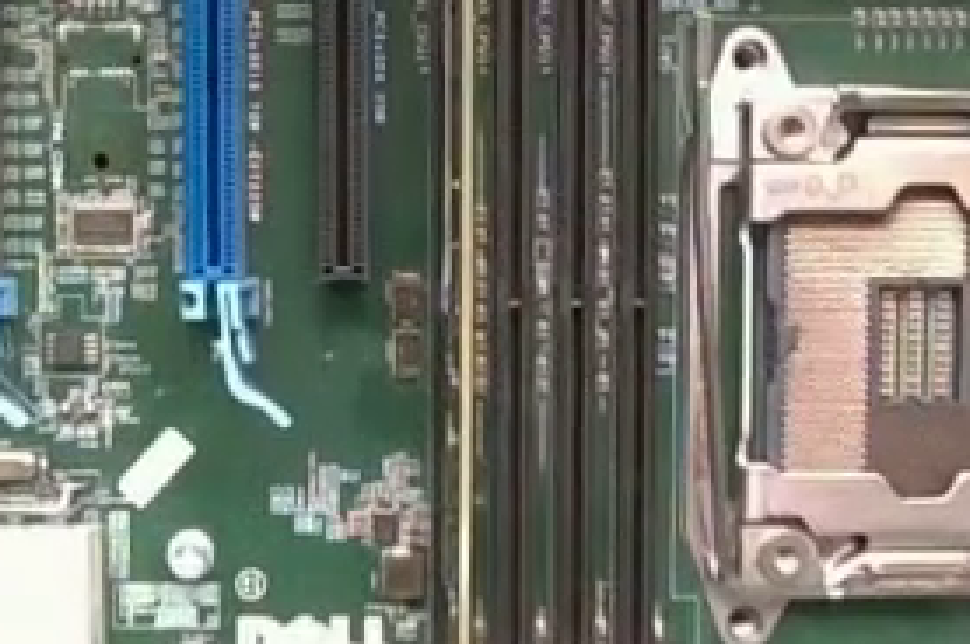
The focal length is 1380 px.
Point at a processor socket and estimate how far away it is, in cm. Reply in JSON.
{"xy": [915, 260], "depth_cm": 22.9}
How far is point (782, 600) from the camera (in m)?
0.233
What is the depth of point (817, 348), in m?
0.230
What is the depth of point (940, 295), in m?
0.230
